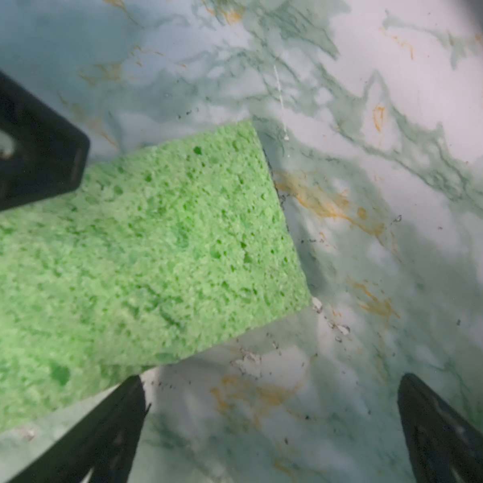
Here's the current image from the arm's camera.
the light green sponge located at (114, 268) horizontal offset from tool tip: Left: 5.2cm
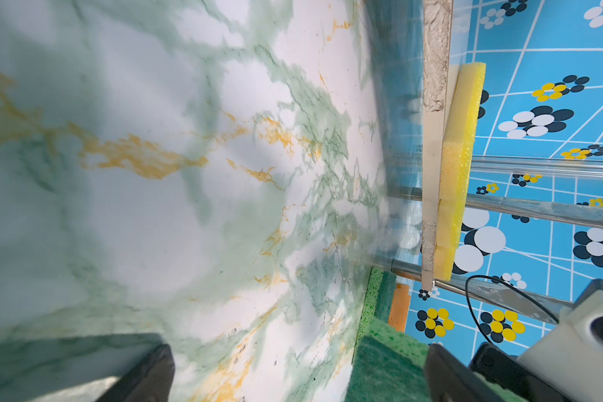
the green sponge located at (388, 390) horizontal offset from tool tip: Right: 5.4cm
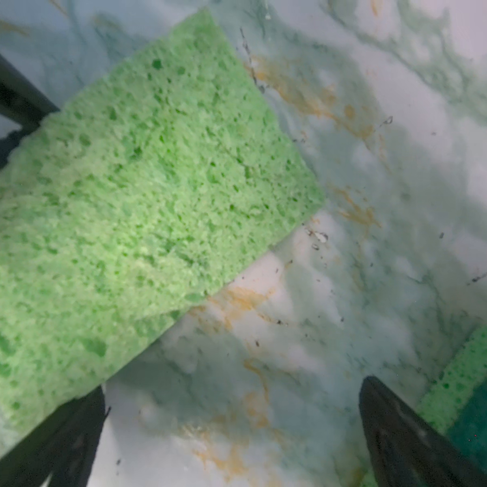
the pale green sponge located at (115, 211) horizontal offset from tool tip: Left: 3.4cm
